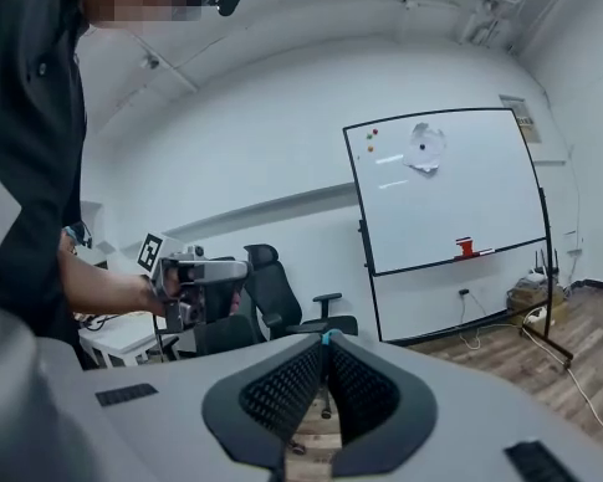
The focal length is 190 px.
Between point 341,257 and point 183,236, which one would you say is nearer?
point 341,257

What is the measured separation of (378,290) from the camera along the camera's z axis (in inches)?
54.27

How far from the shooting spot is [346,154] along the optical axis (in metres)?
1.368

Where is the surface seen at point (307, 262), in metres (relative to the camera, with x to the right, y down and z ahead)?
(0.049, 0.178, 1.520)

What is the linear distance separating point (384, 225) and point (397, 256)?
0.601ft

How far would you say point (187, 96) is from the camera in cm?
173.9

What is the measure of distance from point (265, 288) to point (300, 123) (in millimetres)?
1353

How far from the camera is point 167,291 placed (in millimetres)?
227

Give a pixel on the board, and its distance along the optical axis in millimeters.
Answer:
[454,189], 805 millimeters

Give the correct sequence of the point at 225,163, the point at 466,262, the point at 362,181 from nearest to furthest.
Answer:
1. the point at 362,181
2. the point at 466,262
3. the point at 225,163

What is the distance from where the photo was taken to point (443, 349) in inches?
43.60

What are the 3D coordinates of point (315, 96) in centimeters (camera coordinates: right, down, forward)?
(8.5, -127.0, 141.0)

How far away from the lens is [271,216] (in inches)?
62.33

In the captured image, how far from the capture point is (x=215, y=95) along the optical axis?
5.388 ft

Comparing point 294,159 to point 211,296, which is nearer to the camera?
point 211,296

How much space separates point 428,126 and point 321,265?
122.4 centimetres

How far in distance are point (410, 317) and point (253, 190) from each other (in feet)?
5.564

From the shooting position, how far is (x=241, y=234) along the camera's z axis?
1.658 m
